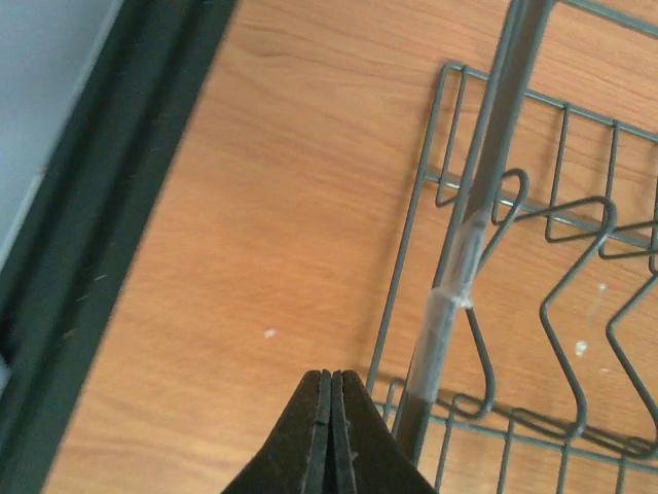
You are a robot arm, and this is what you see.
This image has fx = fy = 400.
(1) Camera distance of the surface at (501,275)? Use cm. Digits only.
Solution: 20
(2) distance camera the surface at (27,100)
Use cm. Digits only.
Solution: 19
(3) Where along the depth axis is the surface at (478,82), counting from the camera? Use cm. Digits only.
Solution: 21
